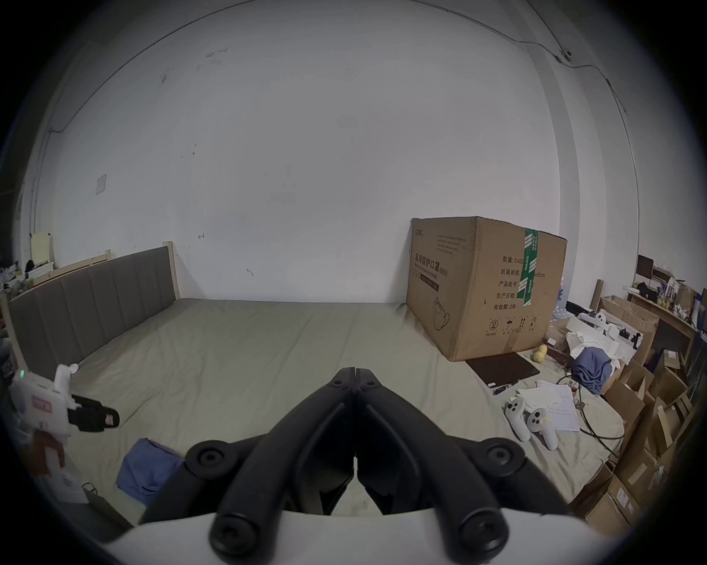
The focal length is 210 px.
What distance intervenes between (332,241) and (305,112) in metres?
0.789

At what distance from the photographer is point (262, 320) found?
91.4 cm

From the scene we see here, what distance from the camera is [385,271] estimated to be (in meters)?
1.193

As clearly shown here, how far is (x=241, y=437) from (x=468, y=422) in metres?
0.536

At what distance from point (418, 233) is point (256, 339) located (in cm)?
91.7

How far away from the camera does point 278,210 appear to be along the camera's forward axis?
3.478 ft

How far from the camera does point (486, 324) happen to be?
0.628 m

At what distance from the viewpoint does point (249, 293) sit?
46.08 inches

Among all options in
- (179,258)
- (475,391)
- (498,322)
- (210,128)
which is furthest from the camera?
(179,258)

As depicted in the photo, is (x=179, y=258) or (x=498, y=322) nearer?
(x=498, y=322)

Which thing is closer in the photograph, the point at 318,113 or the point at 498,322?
the point at 498,322

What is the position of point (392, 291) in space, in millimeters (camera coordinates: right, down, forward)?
(232, 53, 1230)

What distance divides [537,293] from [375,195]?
0.914 metres

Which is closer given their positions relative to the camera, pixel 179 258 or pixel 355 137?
pixel 355 137

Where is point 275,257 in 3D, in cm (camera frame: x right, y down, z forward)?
(-44.1, -14.5, 112.7)

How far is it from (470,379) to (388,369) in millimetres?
273

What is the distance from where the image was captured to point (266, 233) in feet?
3.571

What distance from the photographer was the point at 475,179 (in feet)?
3.456

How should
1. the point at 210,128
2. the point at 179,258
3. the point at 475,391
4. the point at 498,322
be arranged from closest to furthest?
the point at 475,391 → the point at 498,322 → the point at 210,128 → the point at 179,258

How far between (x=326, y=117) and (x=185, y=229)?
1091 mm

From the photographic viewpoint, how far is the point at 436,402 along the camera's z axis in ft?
1.559

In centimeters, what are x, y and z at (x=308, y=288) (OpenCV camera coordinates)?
(-25.6, 3.5, 118.8)

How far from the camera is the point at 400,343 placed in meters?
0.787
